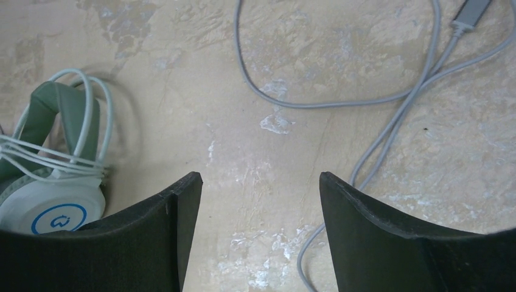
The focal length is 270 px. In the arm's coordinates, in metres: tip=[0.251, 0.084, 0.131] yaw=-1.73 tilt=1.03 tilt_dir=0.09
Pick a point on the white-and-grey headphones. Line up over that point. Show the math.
White-and-grey headphones: pixel (52, 201)
Where the gripper would land: (307, 175)
Offset right in the image ≈ -0.263 m
Offset up in the image ≈ -0.029 m
Image right, in the arm's axes = (cos(yaw), sin(yaw)) = (cos(-1.73), sin(-1.73)) = (-0.159, -0.987)
Image up, in the arm's axes = (-sin(yaw), cos(yaw)) = (0.987, -0.159)
Move = offset right × image right + offset up × image up = -0.263 × (-0.159, -0.987) + (-0.029) × (0.987, -0.159) = (0.013, 0.264) m
Goal = tip + move = (0.251, 0.084) + (0.013, 0.264) = (0.264, 0.348) m
Length of the move = √(0.013² + 0.264²) = 0.264 m
Lined up before moving (within 0.02 m)? 0.264 ≥ 0.02, so no
